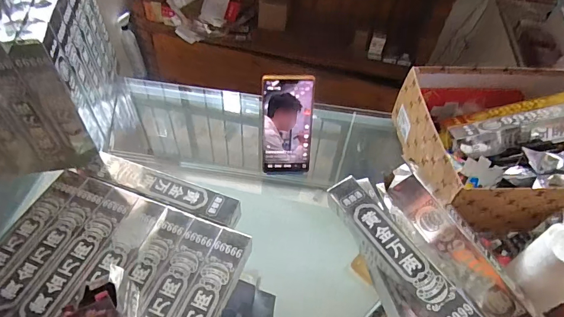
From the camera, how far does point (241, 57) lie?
159.9 centimetres

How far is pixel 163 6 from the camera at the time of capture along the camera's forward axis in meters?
1.477

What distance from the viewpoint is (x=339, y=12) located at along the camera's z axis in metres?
1.543

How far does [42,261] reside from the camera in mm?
456

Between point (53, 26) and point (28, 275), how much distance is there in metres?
0.298

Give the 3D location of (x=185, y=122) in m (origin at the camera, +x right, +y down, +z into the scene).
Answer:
(-0.648, -0.245, 2.567)

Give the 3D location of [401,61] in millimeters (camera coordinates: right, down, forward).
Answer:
(453, -370, 1448)

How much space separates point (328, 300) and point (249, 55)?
1.087m

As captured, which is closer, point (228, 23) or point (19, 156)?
point (19, 156)

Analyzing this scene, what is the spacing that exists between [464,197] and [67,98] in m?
0.516

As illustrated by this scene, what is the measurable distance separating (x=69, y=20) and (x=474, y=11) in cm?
155.8

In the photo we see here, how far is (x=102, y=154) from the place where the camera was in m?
0.563

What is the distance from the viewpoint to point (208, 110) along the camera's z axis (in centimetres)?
248.9

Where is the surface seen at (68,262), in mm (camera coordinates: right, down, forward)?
(-254, 124, 454)

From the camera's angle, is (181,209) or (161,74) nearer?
(181,209)

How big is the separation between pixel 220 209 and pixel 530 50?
1179 millimetres

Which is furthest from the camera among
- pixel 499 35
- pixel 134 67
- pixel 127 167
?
pixel 134 67

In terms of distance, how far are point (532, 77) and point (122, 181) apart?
0.659 meters

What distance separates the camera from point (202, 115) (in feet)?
8.242

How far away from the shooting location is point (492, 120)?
57.9 centimetres

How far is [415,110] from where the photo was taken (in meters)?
0.581

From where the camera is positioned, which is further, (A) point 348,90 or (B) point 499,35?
(A) point 348,90

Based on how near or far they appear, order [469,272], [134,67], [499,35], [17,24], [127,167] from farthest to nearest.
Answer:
[134,67] > [499,35] > [127,167] > [469,272] > [17,24]
